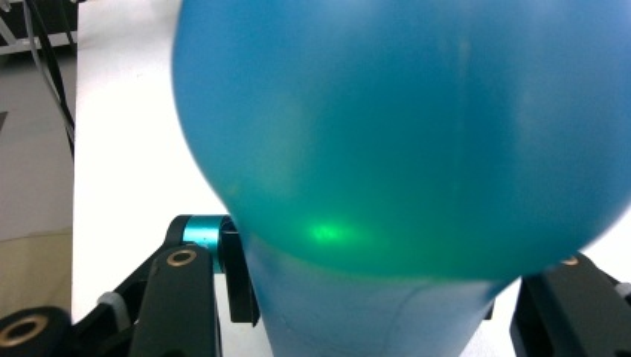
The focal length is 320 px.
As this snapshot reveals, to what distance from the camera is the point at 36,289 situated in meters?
0.308

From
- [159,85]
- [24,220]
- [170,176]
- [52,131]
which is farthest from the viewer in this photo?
[52,131]

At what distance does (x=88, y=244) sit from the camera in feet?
0.654

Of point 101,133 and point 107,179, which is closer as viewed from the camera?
point 107,179

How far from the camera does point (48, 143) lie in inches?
48.99

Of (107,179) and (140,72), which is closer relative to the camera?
(107,179)

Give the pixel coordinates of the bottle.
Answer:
[402,140]

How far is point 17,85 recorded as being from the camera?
1524 mm

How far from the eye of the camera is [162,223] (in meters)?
0.209

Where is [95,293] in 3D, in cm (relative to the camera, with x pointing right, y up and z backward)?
(-12.1, -6.4, -17.7)

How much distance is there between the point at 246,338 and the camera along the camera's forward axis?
16.1 centimetres

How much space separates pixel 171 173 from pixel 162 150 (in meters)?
0.029

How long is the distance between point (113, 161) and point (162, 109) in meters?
0.070

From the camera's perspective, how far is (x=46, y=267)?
0.319 metres

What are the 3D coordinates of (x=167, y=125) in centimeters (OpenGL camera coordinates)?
(-12.7, 4.5, -27.9)

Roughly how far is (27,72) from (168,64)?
6.040 ft

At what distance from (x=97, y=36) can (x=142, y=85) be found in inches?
6.02

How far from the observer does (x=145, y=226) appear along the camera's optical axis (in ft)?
0.681
